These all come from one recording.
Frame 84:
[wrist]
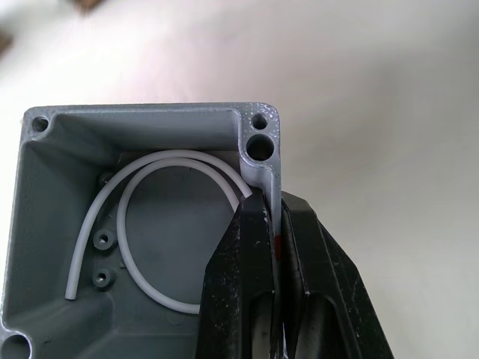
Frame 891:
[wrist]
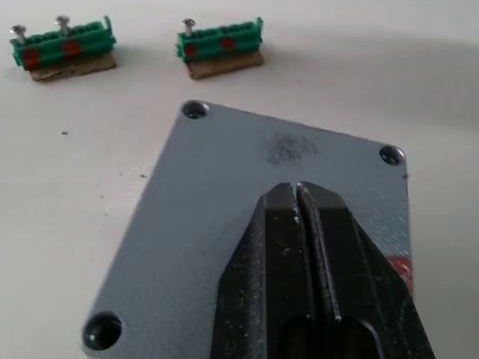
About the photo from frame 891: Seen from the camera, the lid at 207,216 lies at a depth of 105 mm.
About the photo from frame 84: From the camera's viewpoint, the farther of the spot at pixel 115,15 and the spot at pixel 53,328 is the spot at pixel 115,15.
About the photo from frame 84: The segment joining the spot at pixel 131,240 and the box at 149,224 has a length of 8 mm.
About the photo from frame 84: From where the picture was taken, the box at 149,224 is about 107 mm away.
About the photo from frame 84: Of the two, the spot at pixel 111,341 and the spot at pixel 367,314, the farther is the spot at pixel 111,341.
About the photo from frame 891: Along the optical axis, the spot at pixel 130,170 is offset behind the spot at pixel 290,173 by 67 mm.
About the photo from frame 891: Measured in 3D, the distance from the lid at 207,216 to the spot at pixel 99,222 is 74 mm.
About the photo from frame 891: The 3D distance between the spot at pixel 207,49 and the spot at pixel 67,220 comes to 112 mm.
